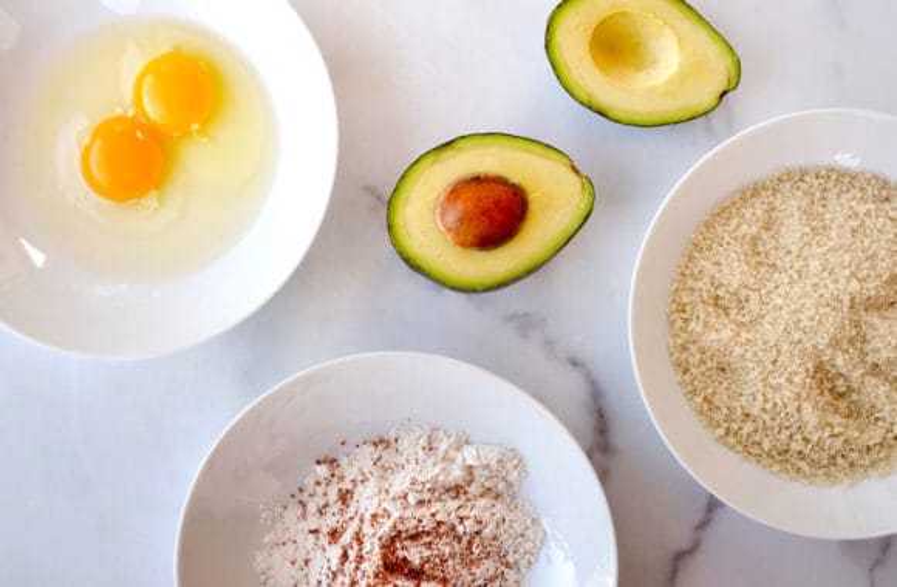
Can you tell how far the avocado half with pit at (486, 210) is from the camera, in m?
0.61 m
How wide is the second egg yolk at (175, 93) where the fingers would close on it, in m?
0.04 m
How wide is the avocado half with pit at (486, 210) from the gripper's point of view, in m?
0.07 m
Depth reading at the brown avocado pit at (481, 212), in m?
0.60 m
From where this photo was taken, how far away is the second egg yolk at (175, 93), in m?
0.65 m
